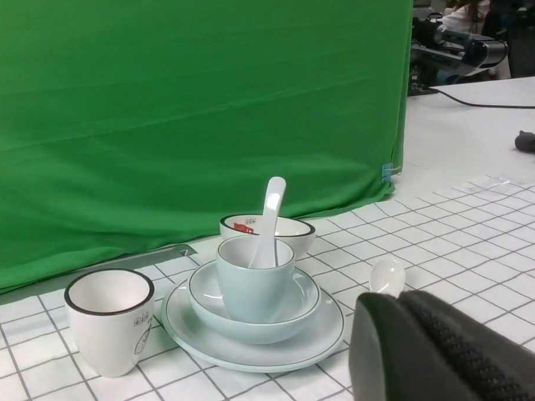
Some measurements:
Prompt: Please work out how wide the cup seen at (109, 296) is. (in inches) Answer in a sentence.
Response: The true width of the cup seen at (109, 296) is 2.7 in.

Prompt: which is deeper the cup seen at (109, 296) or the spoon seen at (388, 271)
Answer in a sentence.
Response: For the cup seen at (109, 296) versus the spoon seen at (388, 271), the deeper object is the spoon.

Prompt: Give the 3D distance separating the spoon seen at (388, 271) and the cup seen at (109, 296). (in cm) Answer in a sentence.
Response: Measured point to point, the spoon seen at (388, 271) and the cup seen at (109, 296) are 32.3 cm apart.

